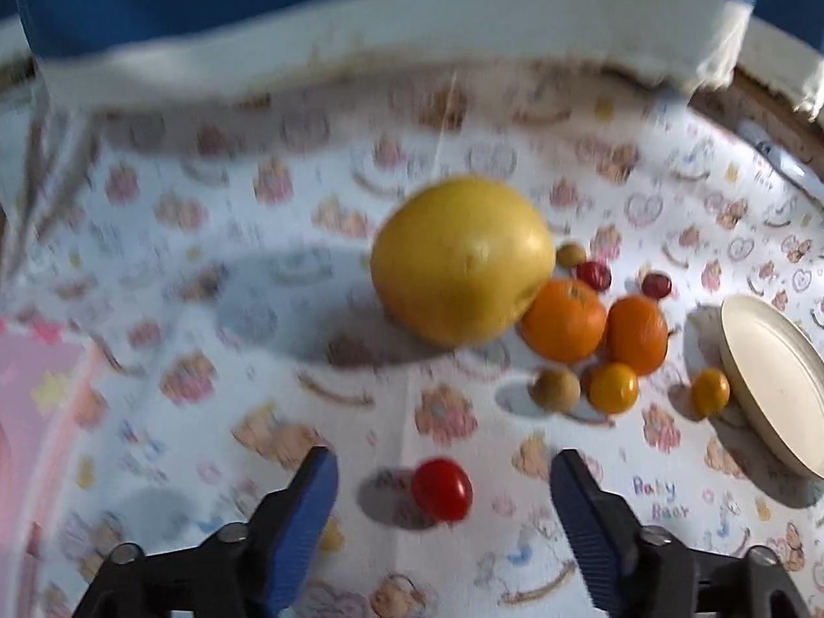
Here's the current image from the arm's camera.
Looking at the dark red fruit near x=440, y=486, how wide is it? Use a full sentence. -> From the image, the width of the dark red fruit near x=440, y=486 is estimated at 1.0 inches.
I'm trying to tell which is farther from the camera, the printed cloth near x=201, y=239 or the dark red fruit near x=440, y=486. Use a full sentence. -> Given the printed cloth near x=201, y=239 and the dark red fruit near x=440, y=486, the farther one from the lens is the printed cloth.
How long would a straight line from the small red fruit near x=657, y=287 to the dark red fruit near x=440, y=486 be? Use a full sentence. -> Measured point to point, the small red fruit near x=657, y=287 and the dark red fruit near x=440, y=486 are 9.4 inches apart.
